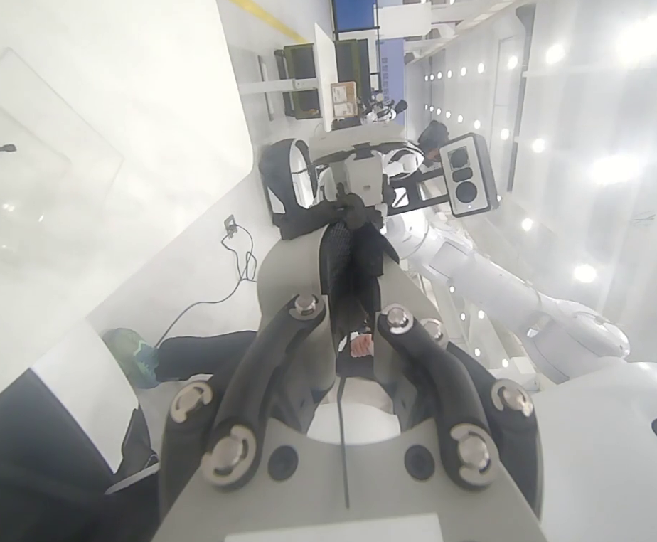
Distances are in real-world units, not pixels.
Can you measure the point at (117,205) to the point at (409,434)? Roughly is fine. 35 cm
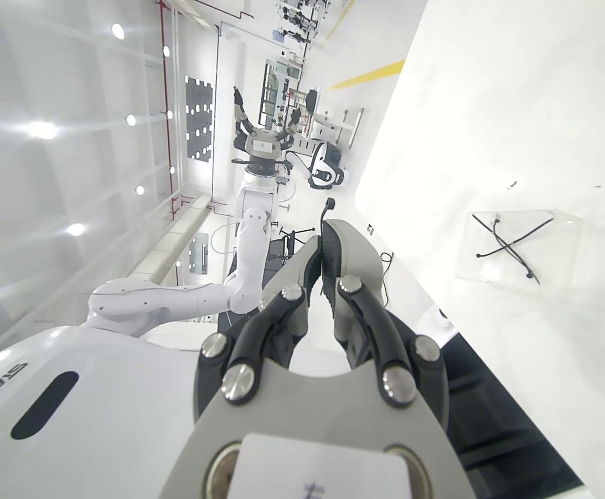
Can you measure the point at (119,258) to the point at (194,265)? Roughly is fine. 162 cm
